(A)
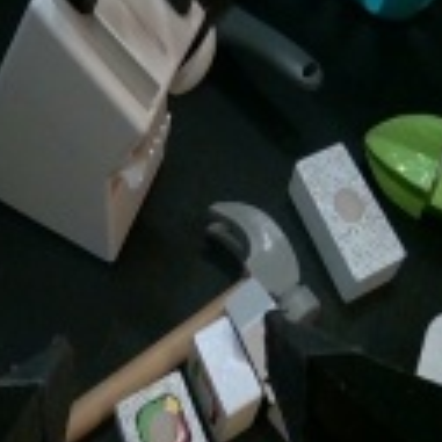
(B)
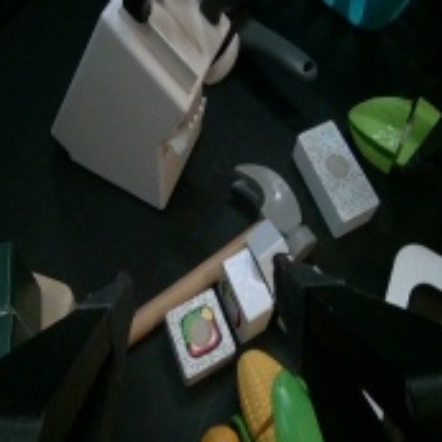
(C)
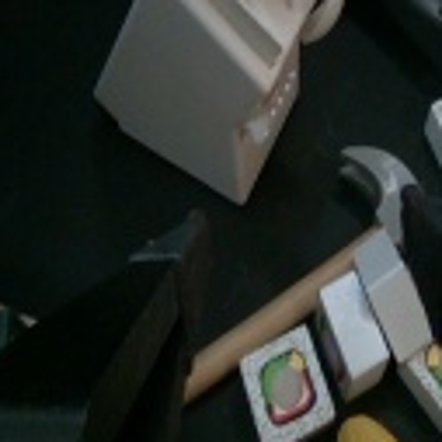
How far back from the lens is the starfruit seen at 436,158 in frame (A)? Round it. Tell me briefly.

The depth is 0.35 m.

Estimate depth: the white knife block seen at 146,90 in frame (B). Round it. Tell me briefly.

About 0.25 m.

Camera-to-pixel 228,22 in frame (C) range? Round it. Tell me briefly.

The depth is 0.24 m.

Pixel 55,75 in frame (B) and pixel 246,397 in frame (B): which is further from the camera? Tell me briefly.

Pixel 55,75 in frame (B).

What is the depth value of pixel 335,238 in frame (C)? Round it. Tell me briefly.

It's about 0.32 m away.

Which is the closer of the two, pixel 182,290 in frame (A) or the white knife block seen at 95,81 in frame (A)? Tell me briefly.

The white knife block seen at 95,81 in frame (A).

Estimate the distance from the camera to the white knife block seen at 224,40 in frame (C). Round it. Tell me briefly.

The depth is 0.24 m.

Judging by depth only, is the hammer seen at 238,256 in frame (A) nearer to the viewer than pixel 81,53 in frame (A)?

no

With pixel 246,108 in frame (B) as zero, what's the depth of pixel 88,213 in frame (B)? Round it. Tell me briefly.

Depth difference is -0.05 m.

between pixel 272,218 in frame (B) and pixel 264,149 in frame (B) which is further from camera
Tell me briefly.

Pixel 264,149 in frame (B), I'd say.

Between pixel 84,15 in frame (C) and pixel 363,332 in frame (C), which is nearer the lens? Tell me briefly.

Pixel 363,332 in frame (C) is in front.

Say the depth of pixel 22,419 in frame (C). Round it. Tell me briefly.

Around 0.08 m.

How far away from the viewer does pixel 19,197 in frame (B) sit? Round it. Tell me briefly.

Around 0.33 m.

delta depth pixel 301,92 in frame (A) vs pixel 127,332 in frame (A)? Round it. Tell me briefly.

Looks like 0.09 m.

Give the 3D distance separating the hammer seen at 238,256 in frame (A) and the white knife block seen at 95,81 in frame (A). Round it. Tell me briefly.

About 0.12 m, straight-line.

